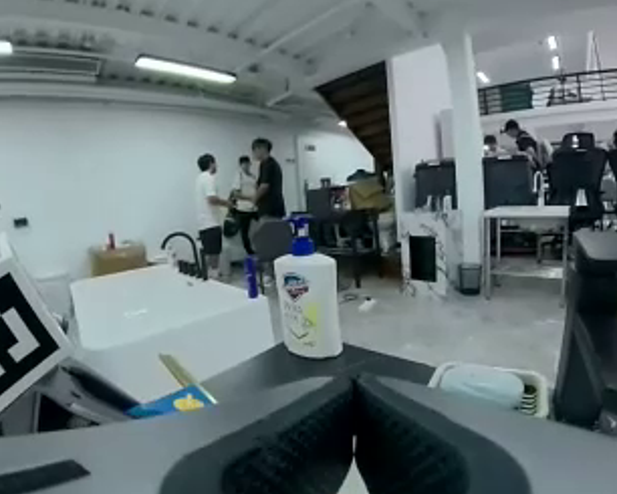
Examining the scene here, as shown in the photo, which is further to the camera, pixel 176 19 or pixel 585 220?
pixel 176 19

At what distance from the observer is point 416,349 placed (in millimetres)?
2024

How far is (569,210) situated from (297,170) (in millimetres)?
4626

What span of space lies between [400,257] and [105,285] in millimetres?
3016

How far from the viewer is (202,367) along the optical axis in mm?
1297

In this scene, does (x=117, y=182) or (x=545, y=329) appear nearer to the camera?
(x=545, y=329)

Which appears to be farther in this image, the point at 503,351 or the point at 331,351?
the point at 503,351

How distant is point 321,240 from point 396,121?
6.499 ft

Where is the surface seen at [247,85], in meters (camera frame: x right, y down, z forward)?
(-1.074, -2.634, 4.653)

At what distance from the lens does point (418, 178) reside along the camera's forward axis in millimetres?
3472

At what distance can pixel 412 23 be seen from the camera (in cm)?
263.4

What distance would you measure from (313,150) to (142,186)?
298.9 cm

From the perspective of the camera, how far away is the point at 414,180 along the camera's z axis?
382.6 cm

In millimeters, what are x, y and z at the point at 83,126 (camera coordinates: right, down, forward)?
(-3139, -1581, 3612)

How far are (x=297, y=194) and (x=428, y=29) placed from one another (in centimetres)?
375.5

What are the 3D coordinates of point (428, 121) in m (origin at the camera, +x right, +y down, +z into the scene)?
(1.740, -1.846, 4.029)

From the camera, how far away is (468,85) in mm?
2608

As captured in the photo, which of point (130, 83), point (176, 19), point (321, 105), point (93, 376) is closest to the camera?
point (93, 376)

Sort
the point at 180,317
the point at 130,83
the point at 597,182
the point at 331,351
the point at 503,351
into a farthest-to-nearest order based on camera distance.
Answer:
the point at 130,83 > the point at 597,182 > the point at 503,351 > the point at 180,317 > the point at 331,351

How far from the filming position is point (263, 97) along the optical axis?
16.344ft

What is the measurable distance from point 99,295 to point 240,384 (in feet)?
5.713

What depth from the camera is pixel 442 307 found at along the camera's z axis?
263.2 centimetres

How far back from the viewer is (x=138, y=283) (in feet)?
6.428
